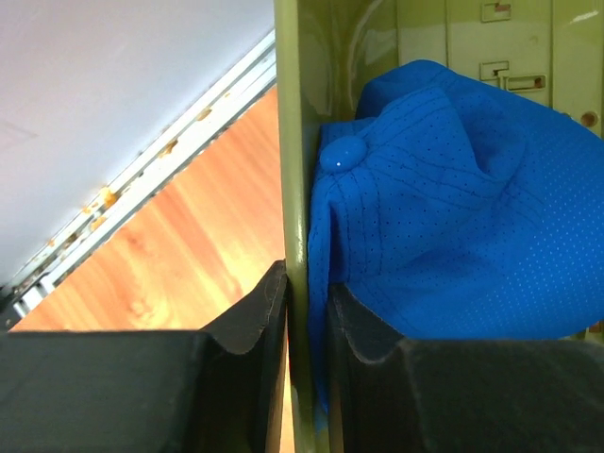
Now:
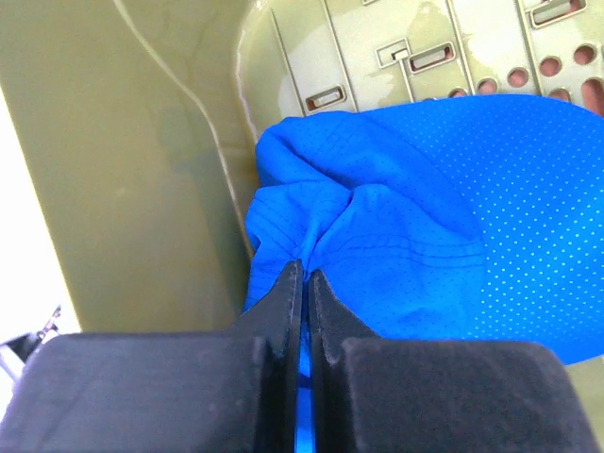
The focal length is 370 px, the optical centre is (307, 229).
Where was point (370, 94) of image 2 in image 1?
hidden
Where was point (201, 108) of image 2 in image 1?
moved
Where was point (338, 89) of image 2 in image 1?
hidden
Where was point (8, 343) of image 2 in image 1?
out of view
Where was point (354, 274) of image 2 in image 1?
moved
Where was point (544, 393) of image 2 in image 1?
on the gripper
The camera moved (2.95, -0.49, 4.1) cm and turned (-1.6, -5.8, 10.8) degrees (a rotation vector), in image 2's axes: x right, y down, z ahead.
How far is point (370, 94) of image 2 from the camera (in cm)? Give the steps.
Match in image 1: hidden, so can't triangulate
Depth ≈ 22.4 cm
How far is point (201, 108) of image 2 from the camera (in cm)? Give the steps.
Match in image 1: it moved, so can't triangulate
Depth ≈ 20.0 cm
